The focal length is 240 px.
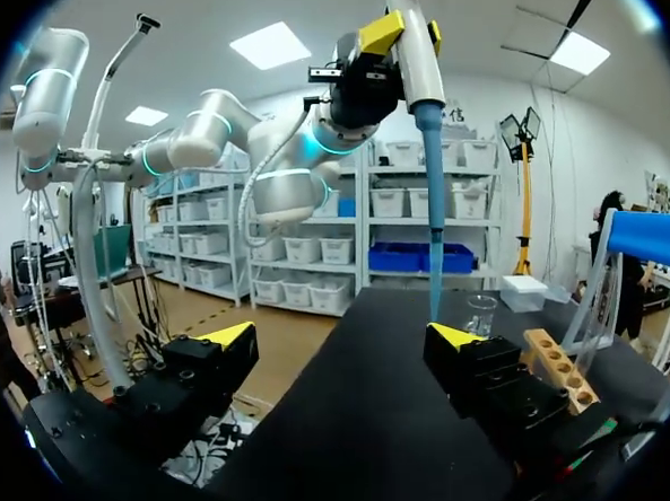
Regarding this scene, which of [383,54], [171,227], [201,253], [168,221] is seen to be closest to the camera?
[383,54]

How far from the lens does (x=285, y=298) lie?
89.96 inches

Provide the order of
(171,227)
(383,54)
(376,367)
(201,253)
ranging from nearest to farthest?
(383,54) → (376,367) → (201,253) → (171,227)

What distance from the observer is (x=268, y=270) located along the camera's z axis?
2.635 meters

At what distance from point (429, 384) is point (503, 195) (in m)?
1.830

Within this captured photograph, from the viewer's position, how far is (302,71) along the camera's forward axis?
2139 millimetres

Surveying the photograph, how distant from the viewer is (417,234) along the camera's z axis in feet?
7.586

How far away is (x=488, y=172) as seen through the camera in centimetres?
151.8

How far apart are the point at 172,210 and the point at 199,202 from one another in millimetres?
619

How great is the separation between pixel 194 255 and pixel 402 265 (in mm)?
2466

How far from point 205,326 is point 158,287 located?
1786 millimetres

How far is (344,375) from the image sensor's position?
33.3cm

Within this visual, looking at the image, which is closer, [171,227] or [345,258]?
[345,258]

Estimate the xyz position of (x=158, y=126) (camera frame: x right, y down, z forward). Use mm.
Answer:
(-3183, -2159, 2955)

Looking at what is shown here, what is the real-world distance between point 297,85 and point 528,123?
2572 millimetres

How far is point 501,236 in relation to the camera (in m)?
1.576

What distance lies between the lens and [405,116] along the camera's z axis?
6.992 feet

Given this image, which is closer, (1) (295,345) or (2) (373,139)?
(1) (295,345)

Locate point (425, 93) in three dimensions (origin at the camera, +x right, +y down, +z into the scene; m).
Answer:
(0.055, -0.097, 0.116)

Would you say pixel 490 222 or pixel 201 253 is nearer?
pixel 490 222

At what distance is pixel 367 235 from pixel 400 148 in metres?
0.785

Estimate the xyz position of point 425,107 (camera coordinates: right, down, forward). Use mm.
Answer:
(56, -89, 122)

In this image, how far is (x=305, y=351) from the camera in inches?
65.37
